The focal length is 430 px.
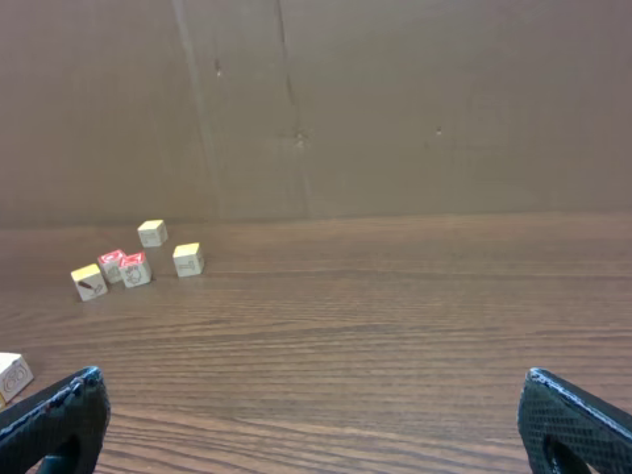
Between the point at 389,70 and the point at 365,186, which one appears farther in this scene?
the point at 365,186

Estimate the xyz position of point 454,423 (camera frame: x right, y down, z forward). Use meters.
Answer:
(0.097, 0.130, 0.298)

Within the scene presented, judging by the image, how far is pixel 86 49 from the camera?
2.043 ft

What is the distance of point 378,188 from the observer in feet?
2.021

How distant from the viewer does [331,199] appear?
639 mm

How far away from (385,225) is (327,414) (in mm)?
332

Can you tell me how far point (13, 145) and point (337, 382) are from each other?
734mm

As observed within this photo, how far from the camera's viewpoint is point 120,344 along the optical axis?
0.428 m

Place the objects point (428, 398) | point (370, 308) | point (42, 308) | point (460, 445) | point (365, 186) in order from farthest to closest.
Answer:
point (365, 186) → point (42, 308) → point (370, 308) → point (428, 398) → point (460, 445)

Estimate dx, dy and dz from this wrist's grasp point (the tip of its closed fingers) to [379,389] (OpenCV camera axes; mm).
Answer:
(51, 85, 240)

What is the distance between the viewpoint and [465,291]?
1.425 feet

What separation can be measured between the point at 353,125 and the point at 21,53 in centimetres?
53.2

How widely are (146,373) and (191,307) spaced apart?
0.330 ft

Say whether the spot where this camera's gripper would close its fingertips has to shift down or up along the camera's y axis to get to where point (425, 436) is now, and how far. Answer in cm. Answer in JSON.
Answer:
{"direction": "down", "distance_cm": 10.2}

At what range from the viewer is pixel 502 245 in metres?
0.511

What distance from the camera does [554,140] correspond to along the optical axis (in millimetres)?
537

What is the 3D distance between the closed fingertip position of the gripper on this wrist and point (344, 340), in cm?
30.5

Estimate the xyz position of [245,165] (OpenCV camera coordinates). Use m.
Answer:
(-0.106, -0.109, 0.646)

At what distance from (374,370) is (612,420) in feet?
0.970

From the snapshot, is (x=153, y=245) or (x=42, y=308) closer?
(x=42, y=308)

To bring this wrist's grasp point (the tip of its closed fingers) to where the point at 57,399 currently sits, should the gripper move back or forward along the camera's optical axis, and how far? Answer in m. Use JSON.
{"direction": "back", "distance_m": 0.018}

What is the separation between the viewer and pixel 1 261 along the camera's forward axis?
25.94 inches

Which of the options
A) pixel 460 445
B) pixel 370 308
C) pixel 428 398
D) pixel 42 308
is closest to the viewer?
pixel 460 445

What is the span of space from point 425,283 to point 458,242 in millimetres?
100

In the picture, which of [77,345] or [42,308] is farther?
[42,308]

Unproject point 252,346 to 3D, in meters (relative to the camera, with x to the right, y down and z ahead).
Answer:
(-0.060, 0.103, 0.399)

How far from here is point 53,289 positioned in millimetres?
553
